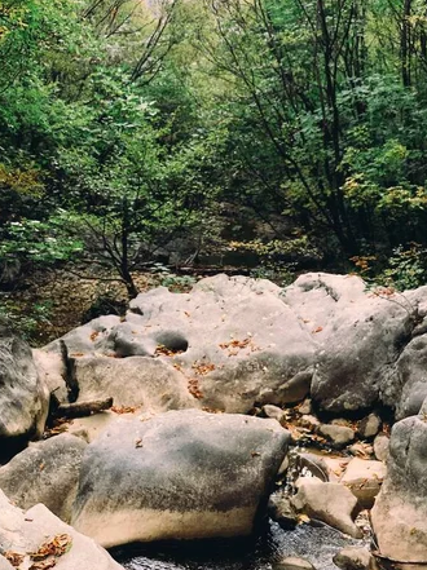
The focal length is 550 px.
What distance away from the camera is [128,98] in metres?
12.2

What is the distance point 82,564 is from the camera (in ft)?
13.4

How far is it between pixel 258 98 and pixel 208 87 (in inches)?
167

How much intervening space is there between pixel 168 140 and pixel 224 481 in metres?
14.6

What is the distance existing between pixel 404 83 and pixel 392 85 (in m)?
1.58

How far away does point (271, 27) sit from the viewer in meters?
14.7

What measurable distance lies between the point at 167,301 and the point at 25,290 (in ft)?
15.9

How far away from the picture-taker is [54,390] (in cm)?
913

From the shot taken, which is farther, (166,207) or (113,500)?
(166,207)

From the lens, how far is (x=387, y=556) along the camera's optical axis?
528 cm

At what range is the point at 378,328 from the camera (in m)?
9.09

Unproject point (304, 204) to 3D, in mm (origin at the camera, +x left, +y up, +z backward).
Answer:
(-2515, 2193, -15235)

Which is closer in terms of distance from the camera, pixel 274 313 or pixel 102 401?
pixel 102 401

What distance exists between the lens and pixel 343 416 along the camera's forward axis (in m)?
8.76

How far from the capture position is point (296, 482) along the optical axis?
6840 mm

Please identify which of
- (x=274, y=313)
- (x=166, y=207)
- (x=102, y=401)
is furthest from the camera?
(x=166, y=207)

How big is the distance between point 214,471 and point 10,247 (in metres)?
5.62

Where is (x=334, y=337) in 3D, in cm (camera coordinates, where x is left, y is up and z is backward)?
(-212, -93, -951)

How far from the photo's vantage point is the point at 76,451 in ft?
21.9

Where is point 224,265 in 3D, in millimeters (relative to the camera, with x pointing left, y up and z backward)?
(-359, 613, -17806)

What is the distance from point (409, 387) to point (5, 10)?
8234 mm

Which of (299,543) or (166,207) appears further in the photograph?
(166,207)

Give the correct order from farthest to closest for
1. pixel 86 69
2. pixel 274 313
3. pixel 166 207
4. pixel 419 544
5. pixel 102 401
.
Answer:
pixel 86 69 → pixel 166 207 → pixel 274 313 → pixel 102 401 → pixel 419 544
